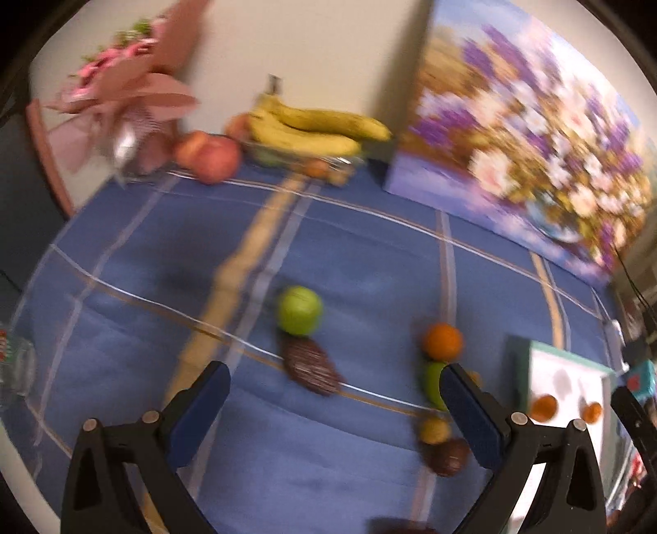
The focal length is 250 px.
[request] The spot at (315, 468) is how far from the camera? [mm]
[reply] 166
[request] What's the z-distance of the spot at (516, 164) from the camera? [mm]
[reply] 268
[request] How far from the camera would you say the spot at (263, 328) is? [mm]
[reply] 225
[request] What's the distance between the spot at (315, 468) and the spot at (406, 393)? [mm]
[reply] 105
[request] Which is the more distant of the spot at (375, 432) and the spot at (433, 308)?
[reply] spot at (433, 308)
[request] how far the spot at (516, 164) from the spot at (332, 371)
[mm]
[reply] 381
